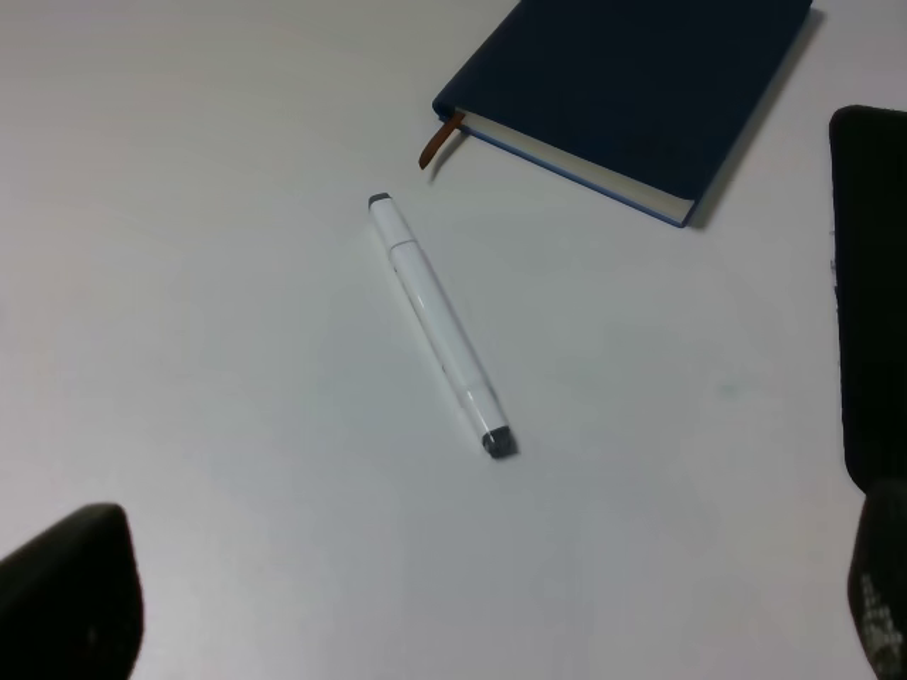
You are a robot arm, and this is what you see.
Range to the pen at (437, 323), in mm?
Approximately 415 mm.
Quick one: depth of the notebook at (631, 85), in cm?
Approximately 48 cm.
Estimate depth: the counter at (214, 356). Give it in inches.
The camera is 16 in from the counter at (214, 356).
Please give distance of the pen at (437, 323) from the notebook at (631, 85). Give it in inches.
7 in or so.
